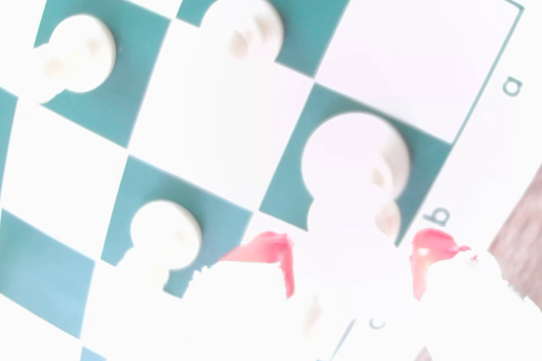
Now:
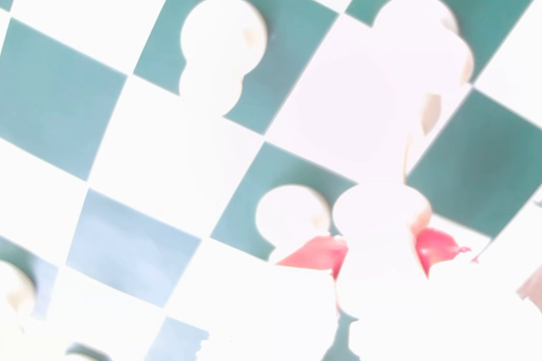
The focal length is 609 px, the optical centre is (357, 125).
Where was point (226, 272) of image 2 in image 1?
[123, 300]
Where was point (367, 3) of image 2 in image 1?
[194, 7]
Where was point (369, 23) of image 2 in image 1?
[198, 26]
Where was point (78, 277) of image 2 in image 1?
[8, 303]
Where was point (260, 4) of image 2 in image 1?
[107, 20]
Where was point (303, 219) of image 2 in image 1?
[171, 236]
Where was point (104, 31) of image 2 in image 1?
[0, 58]
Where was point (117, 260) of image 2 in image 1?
[34, 285]
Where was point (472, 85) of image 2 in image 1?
[313, 79]
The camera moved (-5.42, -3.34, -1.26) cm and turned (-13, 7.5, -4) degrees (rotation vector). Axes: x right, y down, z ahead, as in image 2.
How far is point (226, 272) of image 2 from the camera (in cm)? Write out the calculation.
In image 1: (123, 300)
Lens distortion: too large to triangulate
Depth ≈ 17.0 cm
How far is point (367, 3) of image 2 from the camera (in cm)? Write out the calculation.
In image 1: (194, 7)
Lens distortion: too large to triangulate
Depth ≈ 13.2 cm
